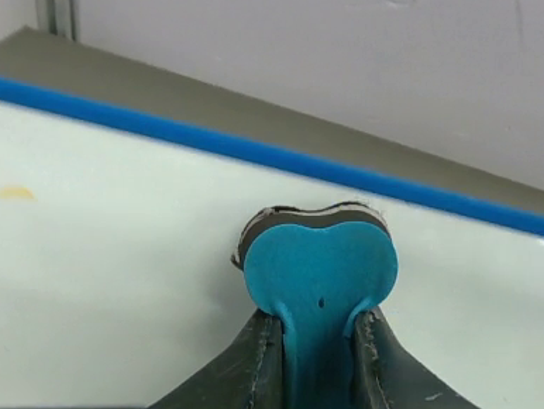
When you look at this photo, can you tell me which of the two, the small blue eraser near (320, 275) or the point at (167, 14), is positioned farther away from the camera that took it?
point at (167, 14)
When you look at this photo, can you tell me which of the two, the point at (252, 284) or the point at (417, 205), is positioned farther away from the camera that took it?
point at (417, 205)
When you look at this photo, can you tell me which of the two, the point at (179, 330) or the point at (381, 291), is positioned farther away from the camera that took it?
point at (179, 330)
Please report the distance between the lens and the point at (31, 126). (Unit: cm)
15.0
